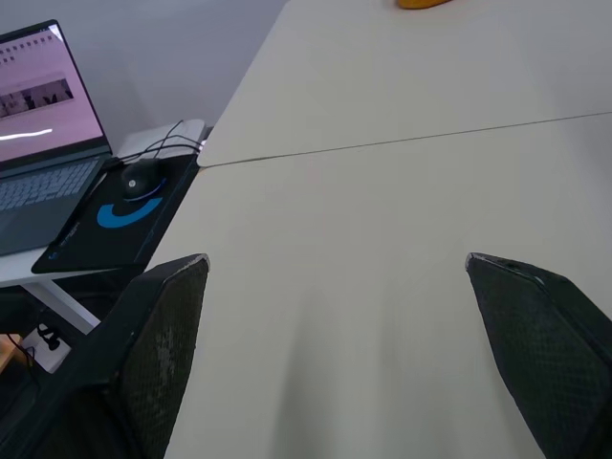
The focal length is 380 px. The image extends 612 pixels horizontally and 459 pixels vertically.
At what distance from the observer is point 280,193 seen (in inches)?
8.82

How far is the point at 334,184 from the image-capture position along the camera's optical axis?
0.22m

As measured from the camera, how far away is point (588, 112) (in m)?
0.21

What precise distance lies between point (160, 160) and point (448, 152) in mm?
517

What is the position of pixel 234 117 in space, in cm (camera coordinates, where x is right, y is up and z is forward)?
(-5.9, 9.3, 31.3)

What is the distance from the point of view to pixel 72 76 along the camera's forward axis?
61.4 centimetres

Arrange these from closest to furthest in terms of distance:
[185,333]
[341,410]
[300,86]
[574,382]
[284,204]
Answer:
1. [574,382]
2. [185,333]
3. [341,410]
4. [284,204]
5. [300,86]

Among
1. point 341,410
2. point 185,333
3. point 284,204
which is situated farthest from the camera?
point 284,204

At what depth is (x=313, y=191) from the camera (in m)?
0.22

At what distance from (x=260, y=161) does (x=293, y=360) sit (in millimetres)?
149

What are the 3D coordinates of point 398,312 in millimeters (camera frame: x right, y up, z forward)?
(36, -33, 149)

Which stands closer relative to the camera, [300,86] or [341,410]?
[341,410]

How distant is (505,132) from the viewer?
21.2 centimetres

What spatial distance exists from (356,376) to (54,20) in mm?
732

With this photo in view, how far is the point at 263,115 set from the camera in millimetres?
302

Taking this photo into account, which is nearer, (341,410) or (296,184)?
(341,410)

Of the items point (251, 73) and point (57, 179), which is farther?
point (57, 179)

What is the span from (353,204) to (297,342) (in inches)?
3.25

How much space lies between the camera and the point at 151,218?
522 millimetres

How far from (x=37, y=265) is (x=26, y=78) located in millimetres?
338

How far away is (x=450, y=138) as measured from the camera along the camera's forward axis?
0.22 metres

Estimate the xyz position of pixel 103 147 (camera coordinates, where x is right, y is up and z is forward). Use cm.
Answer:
(-34.7, 14.0, 64.4)

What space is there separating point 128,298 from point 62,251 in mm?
532
